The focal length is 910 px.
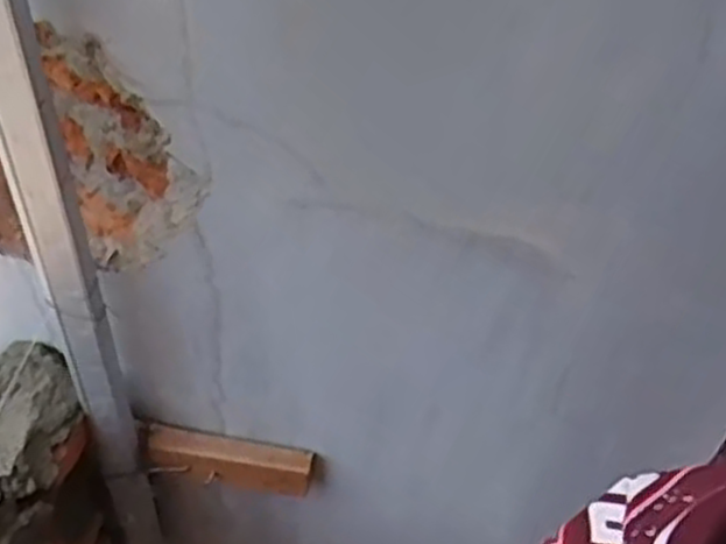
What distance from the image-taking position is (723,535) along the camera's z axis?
1.072 feet

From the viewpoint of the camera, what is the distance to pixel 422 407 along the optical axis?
83.8 centimetres

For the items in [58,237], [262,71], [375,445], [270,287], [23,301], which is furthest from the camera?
[375,445]

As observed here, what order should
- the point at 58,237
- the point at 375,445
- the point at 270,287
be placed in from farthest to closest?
the point at 375,445, the point at 270,287, the point at 58,237

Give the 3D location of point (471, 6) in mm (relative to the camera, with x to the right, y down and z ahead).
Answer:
(60, -148, 504)

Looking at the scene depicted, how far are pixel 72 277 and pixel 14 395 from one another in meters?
0.194

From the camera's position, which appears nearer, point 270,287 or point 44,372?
point 270,287

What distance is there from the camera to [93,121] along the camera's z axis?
70.5 centimetres

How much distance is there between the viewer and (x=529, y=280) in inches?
26.53

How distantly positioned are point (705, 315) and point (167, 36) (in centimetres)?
42.8

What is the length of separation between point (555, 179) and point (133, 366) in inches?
18.35

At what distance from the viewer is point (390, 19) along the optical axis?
525mm

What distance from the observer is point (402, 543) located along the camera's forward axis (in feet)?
3.409

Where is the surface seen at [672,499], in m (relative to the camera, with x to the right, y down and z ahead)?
(0.129, 0.095, 0.375)

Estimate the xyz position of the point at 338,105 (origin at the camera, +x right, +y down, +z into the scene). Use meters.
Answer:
(-0.016, -0.107, 0.583)

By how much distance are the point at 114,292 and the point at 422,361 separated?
0.269 m

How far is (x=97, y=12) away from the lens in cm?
55.5

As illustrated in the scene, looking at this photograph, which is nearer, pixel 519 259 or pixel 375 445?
pixel 519 259

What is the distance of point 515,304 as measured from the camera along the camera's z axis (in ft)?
2.296

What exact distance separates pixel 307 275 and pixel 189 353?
0.606ft

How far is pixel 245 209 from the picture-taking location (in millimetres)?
665

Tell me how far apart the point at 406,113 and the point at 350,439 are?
423 mm

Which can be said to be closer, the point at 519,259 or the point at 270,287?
the point at 519,259
